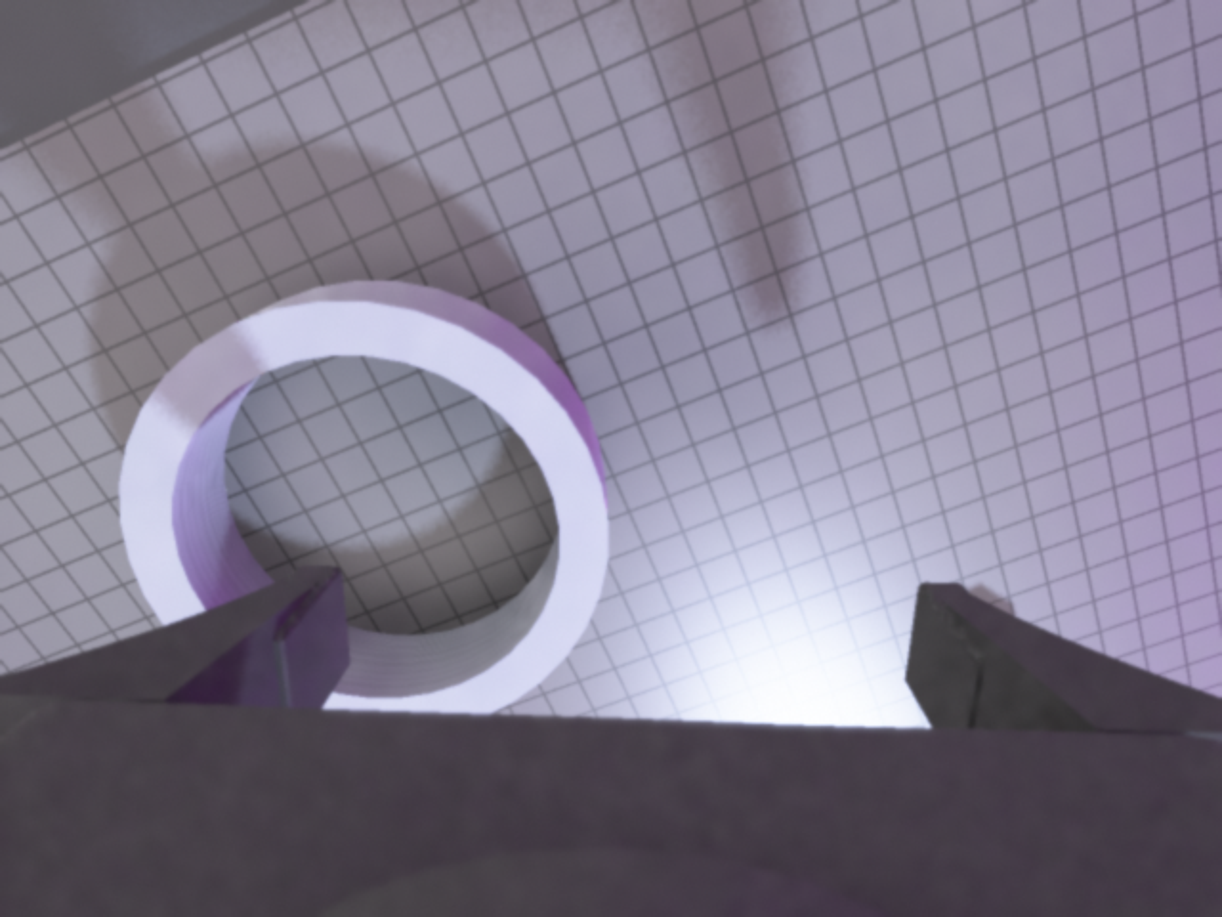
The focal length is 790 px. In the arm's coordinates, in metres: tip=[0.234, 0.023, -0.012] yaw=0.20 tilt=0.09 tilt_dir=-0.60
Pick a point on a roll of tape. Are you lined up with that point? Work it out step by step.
Roll of tape: at (424, 331)
Going straight down, the gripper lands at: (615, 512)
Gap right in the image ≈ -0.036 m
Gap up in the image ≈ 0.047 m
Image right, in the arm's axes = (cos(yaw), sin(yaw)) = (cos(0.20), sin(0.20)) = (0.980, 0.199)
Image up, in the arm's axes = (-sin(yaw), cos(yaw)) = (-0.199, 0.980)
Move = gap right × image right + gap up × image up = -0.036 × (0.980, 0.199) + 0.047 × (-0.199, 0.980) = (-0.045, 0.039) m
Target = tip + move = (0.234, 0.023) + (-0.045, 0.039) = (0.189, 0.062) m
Distance to move = √((-0.045)² + 0.039²) = 0.060 m
Lined up (within 0.02 m)? 0.060 ≥ 0.02, so no
